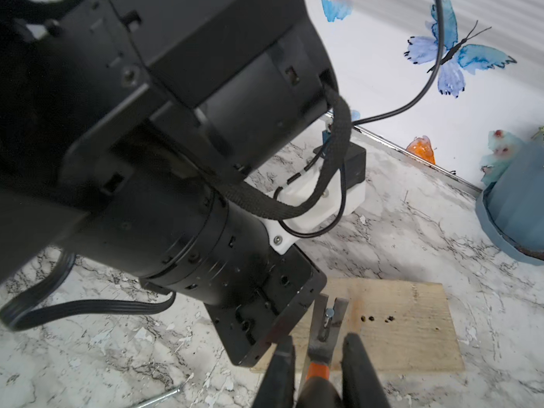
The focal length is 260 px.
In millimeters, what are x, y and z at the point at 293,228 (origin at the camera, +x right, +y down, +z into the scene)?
(15, 14, 165)

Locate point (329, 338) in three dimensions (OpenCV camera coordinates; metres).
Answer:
(0.042, 0.089, 0.183)

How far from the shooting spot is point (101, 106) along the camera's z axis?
0.069m

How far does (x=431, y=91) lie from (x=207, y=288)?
419 millimetres

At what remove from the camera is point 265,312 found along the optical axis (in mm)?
153

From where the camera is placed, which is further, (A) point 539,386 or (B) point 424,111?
(B) point 424,111

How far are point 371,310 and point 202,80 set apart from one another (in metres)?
0.254

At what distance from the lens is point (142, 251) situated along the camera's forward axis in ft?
0.346

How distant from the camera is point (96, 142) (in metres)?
0.070

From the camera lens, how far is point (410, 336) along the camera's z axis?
240mm

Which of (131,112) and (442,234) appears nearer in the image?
(131,112)

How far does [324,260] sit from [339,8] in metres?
0.345

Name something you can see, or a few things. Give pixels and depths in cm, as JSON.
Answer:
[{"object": "loose nail", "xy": [139, 407], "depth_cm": 24.1}]

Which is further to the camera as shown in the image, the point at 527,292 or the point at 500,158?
the point at 500,158

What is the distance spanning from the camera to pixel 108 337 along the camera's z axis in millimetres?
272

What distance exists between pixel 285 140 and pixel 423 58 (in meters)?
0.374

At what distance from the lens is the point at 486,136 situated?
0.363 meters

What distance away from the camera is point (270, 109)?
0.295 feet
